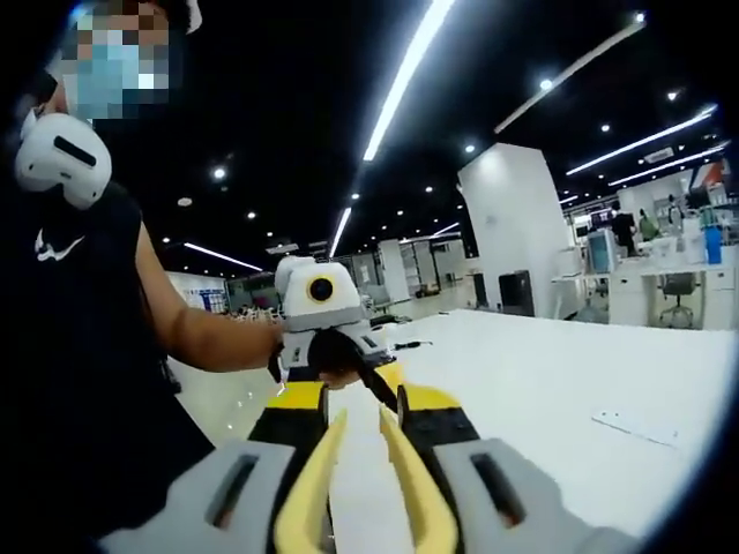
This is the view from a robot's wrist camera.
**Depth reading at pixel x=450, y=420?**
0.07 metres.

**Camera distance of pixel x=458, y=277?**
5.16 metres.

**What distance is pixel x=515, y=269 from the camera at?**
2.69 metres.

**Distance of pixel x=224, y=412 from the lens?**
2.26 metres.

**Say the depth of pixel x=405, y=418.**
0.08 metres.

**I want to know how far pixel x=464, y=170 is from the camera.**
3.26 metres.

